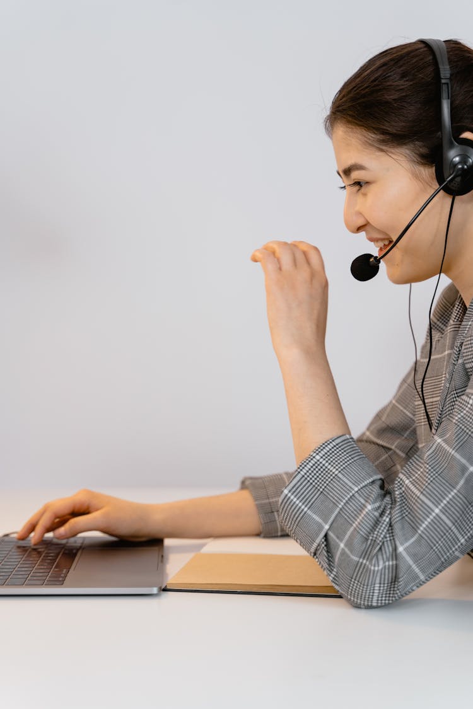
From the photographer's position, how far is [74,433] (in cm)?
182

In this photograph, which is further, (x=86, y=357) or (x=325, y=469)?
(x=86, y=357)

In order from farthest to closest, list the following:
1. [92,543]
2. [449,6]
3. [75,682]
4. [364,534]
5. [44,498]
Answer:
[449,6] → [44,498] → [92,543] → [364,534] → [75,682]

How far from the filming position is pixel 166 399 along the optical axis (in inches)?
71.6

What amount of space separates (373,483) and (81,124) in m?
1.24

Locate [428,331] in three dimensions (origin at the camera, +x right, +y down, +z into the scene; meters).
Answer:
(0.30, -0.04, 1.21)

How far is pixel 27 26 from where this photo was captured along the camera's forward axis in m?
1.73

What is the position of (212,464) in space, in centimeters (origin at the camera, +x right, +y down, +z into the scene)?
(-6, 26, 183)

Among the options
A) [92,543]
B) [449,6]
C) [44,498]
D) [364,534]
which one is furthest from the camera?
[449,6]

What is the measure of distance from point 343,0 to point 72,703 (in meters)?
1.63

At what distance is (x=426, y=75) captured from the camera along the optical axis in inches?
36.8

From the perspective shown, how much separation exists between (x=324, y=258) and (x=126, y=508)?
0.89 metres

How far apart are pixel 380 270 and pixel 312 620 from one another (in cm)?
113

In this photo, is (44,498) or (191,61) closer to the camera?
(44,498)

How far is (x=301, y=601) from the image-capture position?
85 centimetres

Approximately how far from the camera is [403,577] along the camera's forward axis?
80 cm

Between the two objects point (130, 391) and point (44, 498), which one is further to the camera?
point (130, 391)

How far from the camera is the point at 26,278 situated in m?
1.77

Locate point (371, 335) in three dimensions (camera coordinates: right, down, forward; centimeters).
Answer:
(31, -4, 178)

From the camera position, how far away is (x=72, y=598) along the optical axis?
843 millimetres

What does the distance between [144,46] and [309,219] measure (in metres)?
0.54

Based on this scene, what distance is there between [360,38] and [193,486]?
1.11 meters

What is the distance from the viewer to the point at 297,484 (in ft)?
2.77
